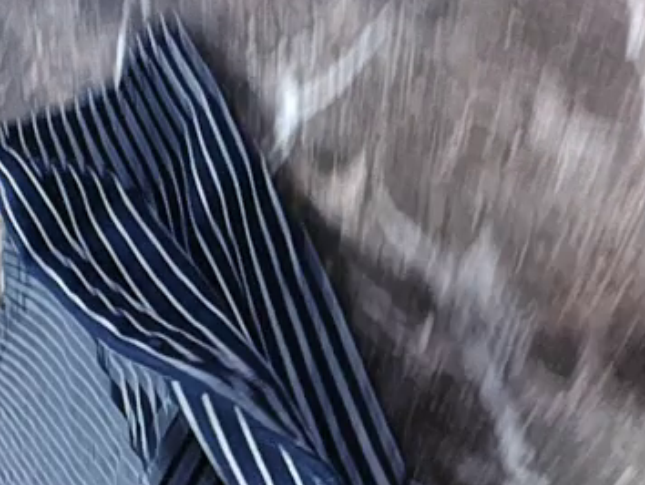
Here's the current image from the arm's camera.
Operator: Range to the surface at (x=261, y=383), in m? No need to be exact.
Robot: 0.17
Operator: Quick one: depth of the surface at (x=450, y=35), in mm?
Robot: 192
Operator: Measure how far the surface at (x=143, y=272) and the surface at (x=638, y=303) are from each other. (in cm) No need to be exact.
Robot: 15
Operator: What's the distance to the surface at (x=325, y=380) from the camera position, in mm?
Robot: 181
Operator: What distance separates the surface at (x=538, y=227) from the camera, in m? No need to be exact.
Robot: 0.17
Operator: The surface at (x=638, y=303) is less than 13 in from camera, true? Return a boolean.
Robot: True
